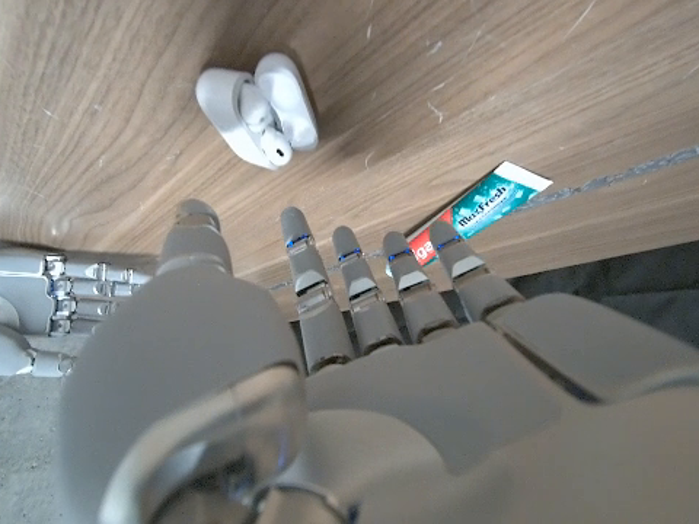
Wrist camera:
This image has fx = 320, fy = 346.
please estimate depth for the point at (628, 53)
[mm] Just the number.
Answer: 182
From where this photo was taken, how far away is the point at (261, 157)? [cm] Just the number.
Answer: 18.9
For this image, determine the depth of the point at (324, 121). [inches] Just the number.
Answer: 8.0
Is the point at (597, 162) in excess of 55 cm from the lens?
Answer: nope
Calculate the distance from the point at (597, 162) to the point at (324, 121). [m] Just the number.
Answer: 0.219
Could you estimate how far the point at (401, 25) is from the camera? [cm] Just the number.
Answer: 15.4
